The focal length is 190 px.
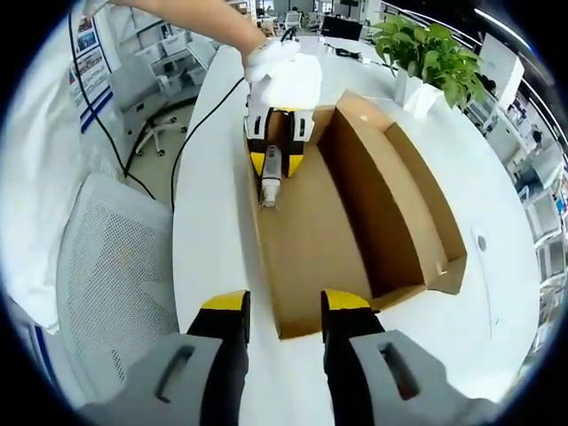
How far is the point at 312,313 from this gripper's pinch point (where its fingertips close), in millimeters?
118

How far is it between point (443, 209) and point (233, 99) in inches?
22.17

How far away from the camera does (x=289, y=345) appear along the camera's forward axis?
0.639ft

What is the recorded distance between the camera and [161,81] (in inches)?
43.68

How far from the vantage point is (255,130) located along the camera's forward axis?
240 millimetres

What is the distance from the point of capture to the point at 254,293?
0.752 ft

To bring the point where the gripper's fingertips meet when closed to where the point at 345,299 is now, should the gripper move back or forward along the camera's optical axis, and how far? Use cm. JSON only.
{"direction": "back", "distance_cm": 3.8}

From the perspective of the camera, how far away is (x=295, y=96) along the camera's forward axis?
0.160 metres

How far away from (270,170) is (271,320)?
21.4 cm

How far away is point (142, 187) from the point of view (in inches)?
50.06

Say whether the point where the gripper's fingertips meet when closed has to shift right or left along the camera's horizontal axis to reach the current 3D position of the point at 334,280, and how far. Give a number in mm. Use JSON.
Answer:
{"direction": "right", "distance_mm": 54}

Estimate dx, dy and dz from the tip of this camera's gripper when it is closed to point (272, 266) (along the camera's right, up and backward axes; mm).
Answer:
(-29, -21, -116)

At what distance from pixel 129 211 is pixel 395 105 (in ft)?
2.337

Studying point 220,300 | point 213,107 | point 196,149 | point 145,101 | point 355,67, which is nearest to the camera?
point 220,300

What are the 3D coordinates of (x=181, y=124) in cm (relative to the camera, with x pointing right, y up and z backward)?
(-104.1, 85.8, -152.9)

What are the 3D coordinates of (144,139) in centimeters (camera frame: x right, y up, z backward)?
(-137.6, 68.7, -134.7)

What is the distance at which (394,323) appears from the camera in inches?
7.77

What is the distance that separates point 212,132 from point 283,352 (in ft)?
1.446

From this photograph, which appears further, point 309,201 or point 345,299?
point 309,201

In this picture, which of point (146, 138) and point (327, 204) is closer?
point (327, 204)

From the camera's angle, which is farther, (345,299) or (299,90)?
(299,90)

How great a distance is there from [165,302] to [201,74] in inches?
92.65

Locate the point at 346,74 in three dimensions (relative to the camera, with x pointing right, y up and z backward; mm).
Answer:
(233, 517, -546)

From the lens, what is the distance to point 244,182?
31.1 cm

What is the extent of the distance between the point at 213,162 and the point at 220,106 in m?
0.218

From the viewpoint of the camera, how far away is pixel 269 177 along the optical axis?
0.273 m

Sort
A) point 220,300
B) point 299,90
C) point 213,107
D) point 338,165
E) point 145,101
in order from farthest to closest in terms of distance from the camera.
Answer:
point 145,101, point 213,107, point 338,165, point 299,90, point 220,300
